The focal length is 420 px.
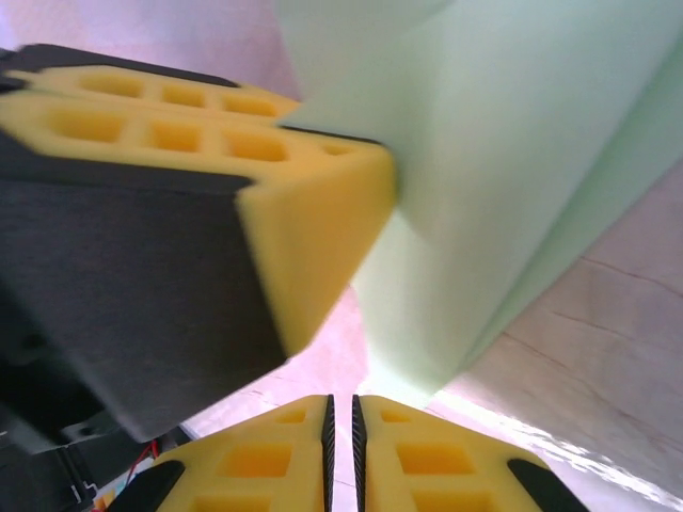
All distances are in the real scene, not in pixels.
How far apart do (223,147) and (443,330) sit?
0.062 metres

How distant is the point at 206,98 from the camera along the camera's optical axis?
0.260 ft

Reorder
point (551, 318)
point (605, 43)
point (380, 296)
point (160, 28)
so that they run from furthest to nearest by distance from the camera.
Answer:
1. point (160, 28)
2. point (380, 296)
3. point (551, 318)
4. point (605, 43)

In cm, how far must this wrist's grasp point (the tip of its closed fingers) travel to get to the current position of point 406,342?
2.5

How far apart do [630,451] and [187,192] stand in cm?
8.6

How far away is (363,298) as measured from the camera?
11.2 cm

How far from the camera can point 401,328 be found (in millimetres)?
106

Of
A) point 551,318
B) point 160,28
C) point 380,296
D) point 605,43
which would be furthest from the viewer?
point 160,28

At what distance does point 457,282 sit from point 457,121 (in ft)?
0.107

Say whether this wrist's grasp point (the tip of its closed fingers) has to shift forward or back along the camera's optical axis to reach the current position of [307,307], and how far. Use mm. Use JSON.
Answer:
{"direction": "back", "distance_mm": 24}

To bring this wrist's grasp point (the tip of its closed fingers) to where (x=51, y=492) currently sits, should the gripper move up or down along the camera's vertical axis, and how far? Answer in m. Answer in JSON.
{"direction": "down", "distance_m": 0.152}

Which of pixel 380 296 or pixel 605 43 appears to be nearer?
pixel 605 43

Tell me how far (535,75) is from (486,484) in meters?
0.060

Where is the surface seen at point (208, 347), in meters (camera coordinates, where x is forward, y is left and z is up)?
(0.066, 0.020, -0.014)

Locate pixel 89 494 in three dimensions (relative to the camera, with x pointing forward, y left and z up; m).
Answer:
(0.350, 0.208, -0.200)

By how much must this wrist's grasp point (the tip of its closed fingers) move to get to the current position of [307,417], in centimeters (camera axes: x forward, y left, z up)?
(-1.6, 0.7, 0.6)

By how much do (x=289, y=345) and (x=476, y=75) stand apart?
5.5cm

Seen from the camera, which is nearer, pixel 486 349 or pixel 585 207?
pixel 585 207

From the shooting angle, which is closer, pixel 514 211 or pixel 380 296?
pixel 514 211

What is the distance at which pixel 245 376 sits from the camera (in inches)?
2.89

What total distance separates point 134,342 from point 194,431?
281 millimetres

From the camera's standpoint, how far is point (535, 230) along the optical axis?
72 millimetres

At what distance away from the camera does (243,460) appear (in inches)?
2.76

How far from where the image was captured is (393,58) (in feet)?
0.261

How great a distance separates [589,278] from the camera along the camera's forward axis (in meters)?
0.068

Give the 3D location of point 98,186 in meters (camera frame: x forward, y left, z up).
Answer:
(0.047, 0.027, 0.008)

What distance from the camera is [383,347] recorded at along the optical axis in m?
0.114
